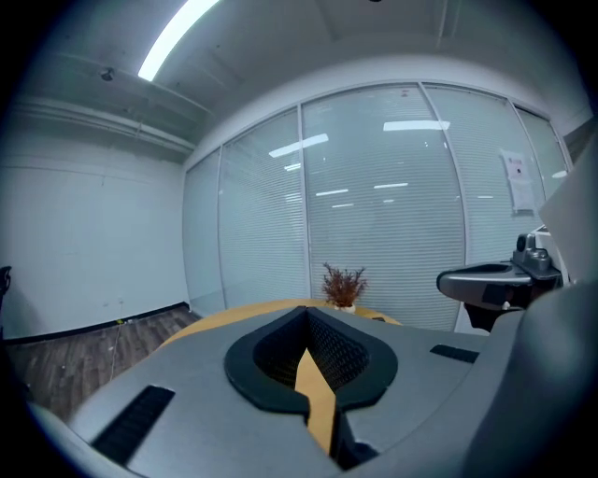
### Am I right that point (385, 287) is closer to the camera than point (319, 187), or not? True or false?
true

### Please tell me the depth of point (242, 244) as seen from the camera. Answer in millimeters.
1268 mm

### Tell me the distance from the viewpoint to point (343, 160). Answer in millimeters.
879 mm

